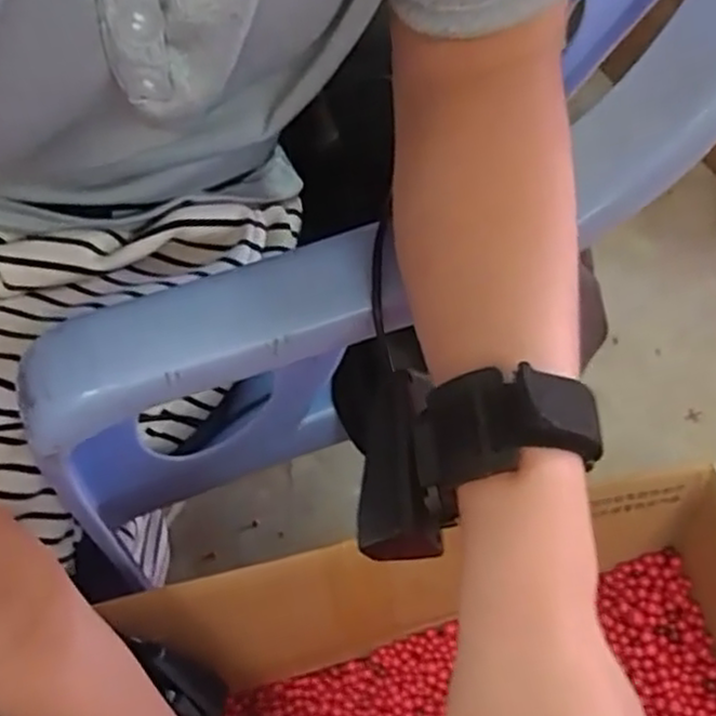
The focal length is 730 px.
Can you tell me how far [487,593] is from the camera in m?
0.22

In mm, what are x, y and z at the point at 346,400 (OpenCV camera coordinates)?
(-9, 36, 503)

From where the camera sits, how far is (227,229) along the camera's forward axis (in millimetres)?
425

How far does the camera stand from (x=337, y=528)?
87.2 centimetres

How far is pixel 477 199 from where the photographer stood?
0.26 metres

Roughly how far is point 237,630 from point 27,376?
0.692 feet

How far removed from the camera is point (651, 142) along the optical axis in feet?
1.06

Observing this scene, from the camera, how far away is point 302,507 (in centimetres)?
88.6

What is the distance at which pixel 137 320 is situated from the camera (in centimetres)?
29.7

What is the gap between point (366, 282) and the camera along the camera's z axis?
30.6 cm

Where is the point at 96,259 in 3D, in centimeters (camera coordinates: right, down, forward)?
(-14.2, -4.7, 40.7)

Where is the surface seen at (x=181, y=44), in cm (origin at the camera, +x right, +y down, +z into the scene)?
(-5.0, -8.3, 22.2)

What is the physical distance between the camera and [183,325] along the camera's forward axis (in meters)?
0.29
